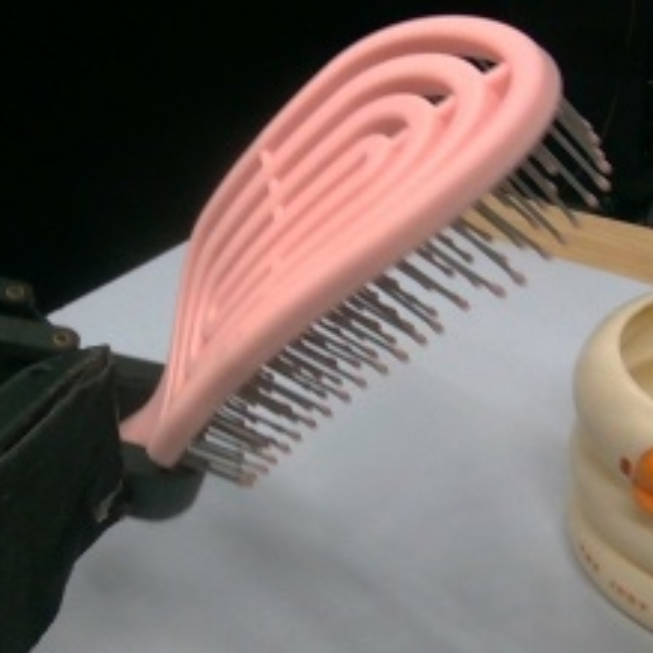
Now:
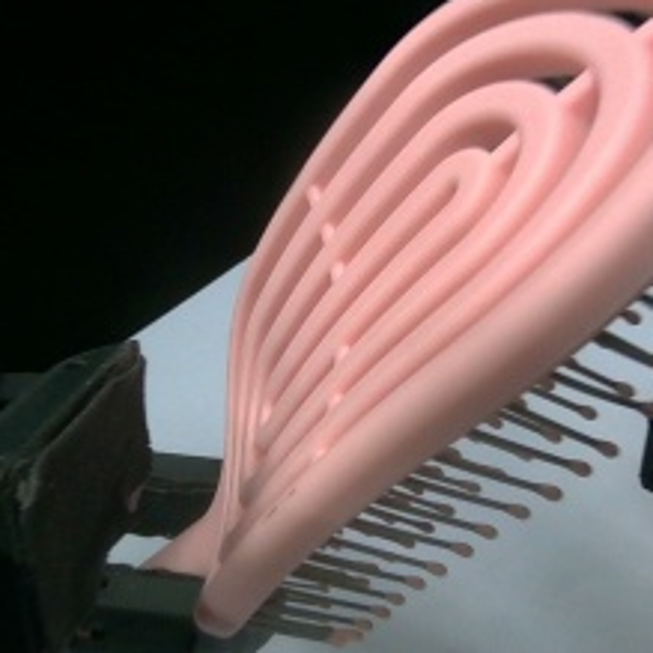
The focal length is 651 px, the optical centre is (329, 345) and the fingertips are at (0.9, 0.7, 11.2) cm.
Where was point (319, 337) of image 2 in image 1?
[259, 256]
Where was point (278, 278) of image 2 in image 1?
[232, 215]
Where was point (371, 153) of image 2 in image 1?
[311, 131]
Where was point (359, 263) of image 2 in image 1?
[294, 207]
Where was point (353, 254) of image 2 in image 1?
[290, 201]
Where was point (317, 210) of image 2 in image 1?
[267, 167]
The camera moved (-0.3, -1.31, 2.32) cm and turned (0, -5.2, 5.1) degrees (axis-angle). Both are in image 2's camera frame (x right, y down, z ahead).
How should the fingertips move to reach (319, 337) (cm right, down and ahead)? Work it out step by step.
Match in image 1: (259, 256)
Lens distortion: small
With the camera's turn undone = (259, 256) rotated by (0, 5.2, -5.1) degrees = (311, 260)
Parallax in y = 260 - 337 = -77 px
Pixels from centre = 260 - 345 = -85 px
Depth = (focal length * move down - pixels from centre * move ahead) / parallax = (651 * (-1.31) - (-85) * 2.32) / (-77) = (-852.81 - (-197.2)) / (-77) = -655.61 / (-77) = 8.5 cm
Right of the camera = (x - centre x) * depth / focal length = (319 - 329) * 8.5 / 651 = -0.1 cm
Down from the camera = (y - centre y) * depth / focal length = (337 - 345) * 8.5 / 651 = -0.1 cm
From the fingertips = (right, down, depth) - fingertips = (-0.1, -0.1, 8.5) - (0.9, 0.7, 11.2) = (-1.0, -0.8, -2.7) cm
Between the fingers? maybe
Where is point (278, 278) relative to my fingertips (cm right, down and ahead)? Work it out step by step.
Match in image 1: (232, 215)
Lens distortion: small
With the camera's turn undone = (232, 215) rotated by (0, 5.2, -5.1) degrees = (281, 223)
Parallax in y = 223 - 278 = -55 px
Pixels from centre = 223 - 345 = -122 px
Depth = (focal length * move down - pixels from centre * move ahead) / parallax = (651 * (-1.31) - (-122) * 2.32) / (-55) = (-852.81 - (-283.04)) / (-55) = -569.77 / (-55) = 10.4 cm
Right of the camera = (x - centre x) * depth / focal length = (278 - 329) * 10.4 / 651 = -0.8 cm
Down from the camera = (y - centre y) * depth / focal length = (278 - 345) * 10.4 / 651 = -1.1 cm
From the fingertips = (right, down, depth) - fingertips = (-0.8, -1.1, 10.4) - (0.9, 0.7, 11.2) = (-1.7, -1.8, -0.8) cm
Between the fingers? no
